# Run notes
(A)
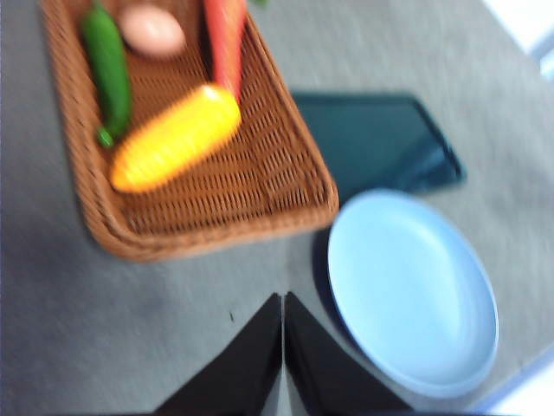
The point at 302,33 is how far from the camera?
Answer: 0.569 meters
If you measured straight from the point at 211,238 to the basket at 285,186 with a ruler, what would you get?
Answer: 0.117 meters
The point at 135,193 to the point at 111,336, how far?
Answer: 0.112 meters
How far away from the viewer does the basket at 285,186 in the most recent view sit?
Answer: 0.367 meters
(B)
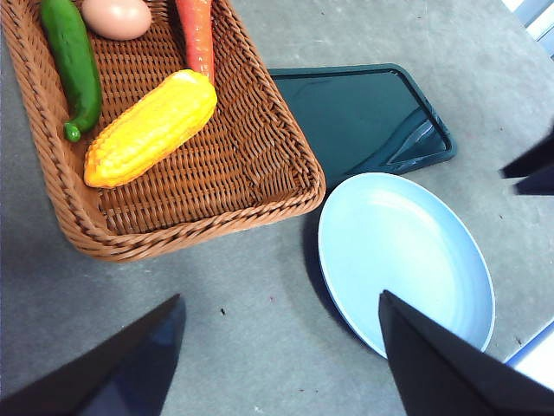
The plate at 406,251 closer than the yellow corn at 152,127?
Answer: No
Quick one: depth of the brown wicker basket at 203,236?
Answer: 0.263 meters
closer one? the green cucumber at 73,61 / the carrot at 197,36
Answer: The green cucumber
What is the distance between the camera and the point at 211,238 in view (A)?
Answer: 0.270 meters
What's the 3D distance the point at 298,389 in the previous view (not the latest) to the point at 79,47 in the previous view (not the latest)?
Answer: 0.346 meters
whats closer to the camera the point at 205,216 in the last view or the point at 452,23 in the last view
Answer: The point at 205,216 in the last view
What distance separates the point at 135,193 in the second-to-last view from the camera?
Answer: 0.322 meters
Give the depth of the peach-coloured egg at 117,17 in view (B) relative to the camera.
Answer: 0.353 meters
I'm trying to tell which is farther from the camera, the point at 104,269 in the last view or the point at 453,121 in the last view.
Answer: The point at 453,121 in the last view
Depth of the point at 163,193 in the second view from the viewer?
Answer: 0.325 meters
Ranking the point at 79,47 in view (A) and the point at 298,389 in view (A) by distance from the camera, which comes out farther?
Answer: The point at 79,47 in view (A)
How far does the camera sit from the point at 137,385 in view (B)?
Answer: 0.090 meters
